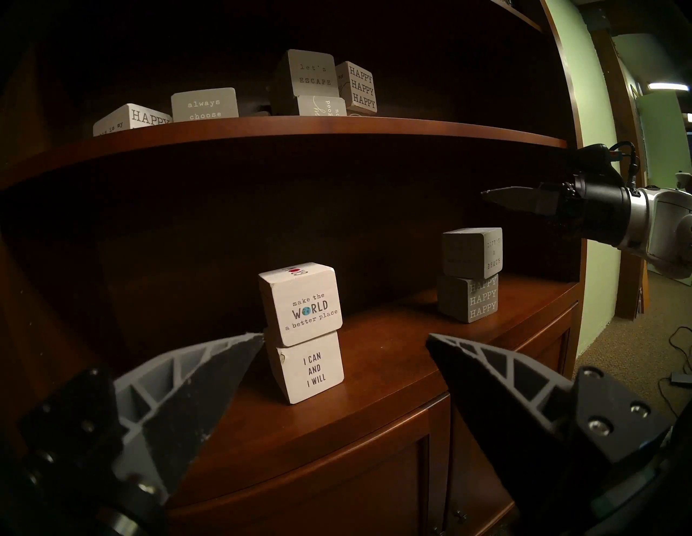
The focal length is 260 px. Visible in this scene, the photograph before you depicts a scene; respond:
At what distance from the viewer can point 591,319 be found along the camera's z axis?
1.389 meters

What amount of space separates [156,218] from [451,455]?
613 millimetres

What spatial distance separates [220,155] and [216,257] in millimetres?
258

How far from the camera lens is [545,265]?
0.554m

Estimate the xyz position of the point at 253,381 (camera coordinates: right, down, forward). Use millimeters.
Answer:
(-128, 162, 358)

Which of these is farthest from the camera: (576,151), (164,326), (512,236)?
(512,236)

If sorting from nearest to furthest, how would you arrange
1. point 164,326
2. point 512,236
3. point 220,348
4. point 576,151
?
point 220,348 → point 576,151 → point 164,326 → point 512,236

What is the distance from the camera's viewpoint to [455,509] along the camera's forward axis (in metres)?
0.402

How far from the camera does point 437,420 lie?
329mm

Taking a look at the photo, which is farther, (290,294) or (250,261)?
(250,261)

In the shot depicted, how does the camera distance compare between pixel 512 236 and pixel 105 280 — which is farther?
pixel 512 236

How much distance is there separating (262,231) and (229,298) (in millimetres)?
140

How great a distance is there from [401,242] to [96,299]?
0.608 metres

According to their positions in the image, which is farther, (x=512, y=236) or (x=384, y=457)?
(x=512, y=236)

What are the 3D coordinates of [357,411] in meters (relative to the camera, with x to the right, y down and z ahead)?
(0.015, 0.159, 0.277)

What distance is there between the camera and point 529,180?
536 mm

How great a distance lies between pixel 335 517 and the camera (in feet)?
0.938

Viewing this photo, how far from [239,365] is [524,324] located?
17.84 inches

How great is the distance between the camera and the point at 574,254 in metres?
0.488

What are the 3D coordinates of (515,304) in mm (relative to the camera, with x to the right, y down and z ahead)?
(316, 71, 458)

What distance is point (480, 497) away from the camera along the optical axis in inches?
17.22

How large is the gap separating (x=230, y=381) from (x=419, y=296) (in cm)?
55.2

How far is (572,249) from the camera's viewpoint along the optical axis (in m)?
0.491
